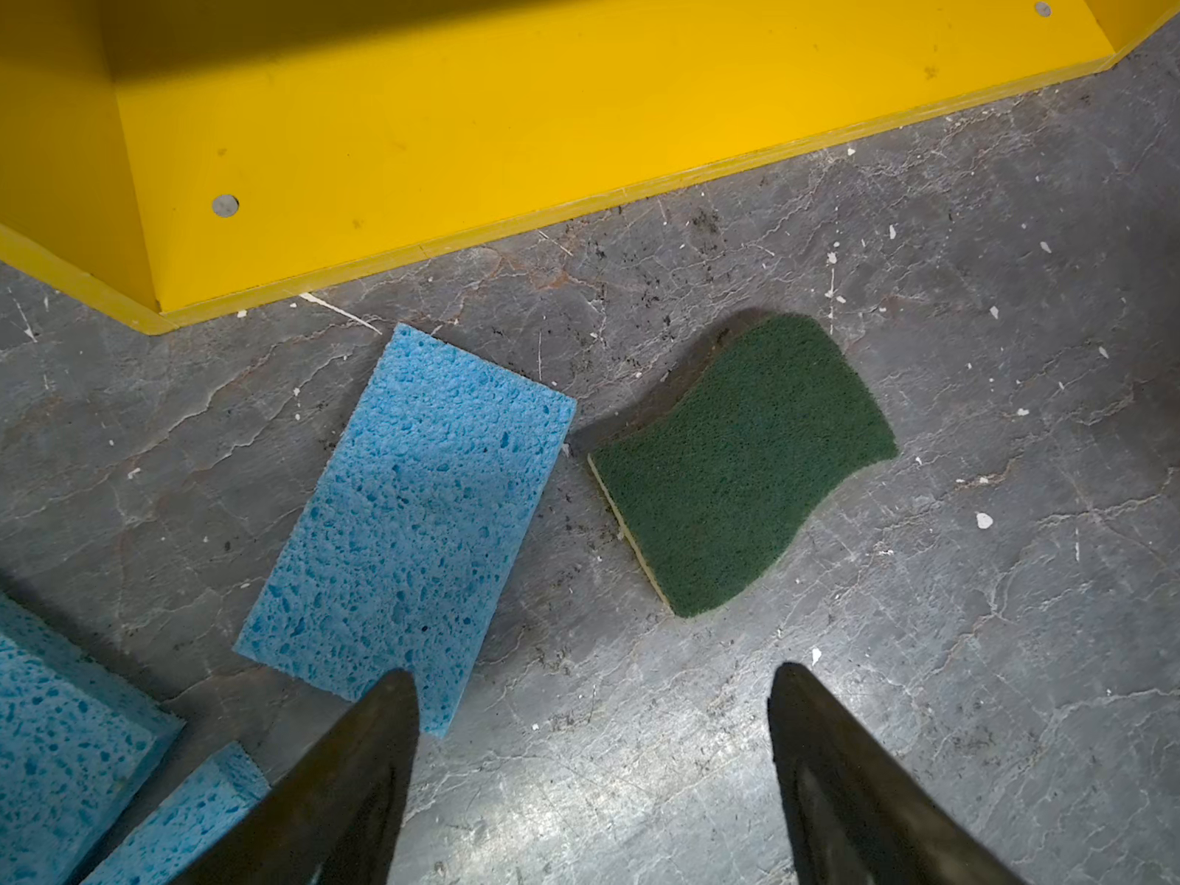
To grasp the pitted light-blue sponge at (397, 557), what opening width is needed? 7.4 centimetres
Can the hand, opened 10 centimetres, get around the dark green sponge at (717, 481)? yep
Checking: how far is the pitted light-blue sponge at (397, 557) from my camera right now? 17.6 centimetres
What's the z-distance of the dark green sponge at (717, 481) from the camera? 18.5 centimetres
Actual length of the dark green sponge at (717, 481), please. 11.2 centimetres
